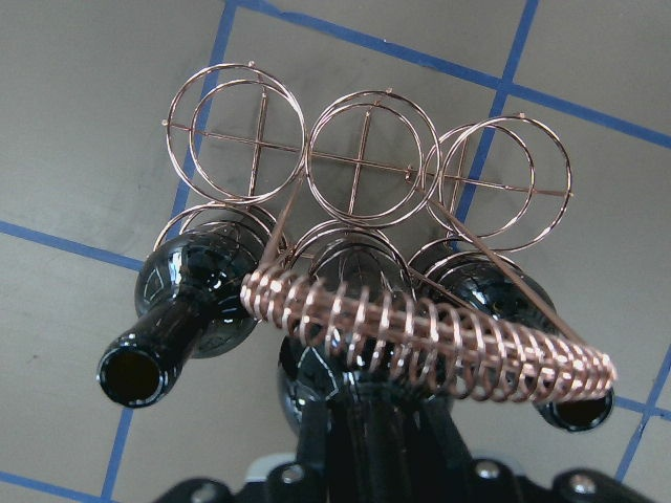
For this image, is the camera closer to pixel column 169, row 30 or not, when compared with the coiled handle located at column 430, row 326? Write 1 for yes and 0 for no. 0
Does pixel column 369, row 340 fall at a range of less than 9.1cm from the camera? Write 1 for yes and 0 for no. 0
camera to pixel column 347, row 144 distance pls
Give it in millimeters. 415mm.
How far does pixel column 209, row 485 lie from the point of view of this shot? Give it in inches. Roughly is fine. 4in.
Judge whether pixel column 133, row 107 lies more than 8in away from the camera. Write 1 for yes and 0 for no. 1
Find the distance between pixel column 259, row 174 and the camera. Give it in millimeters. 417mm.
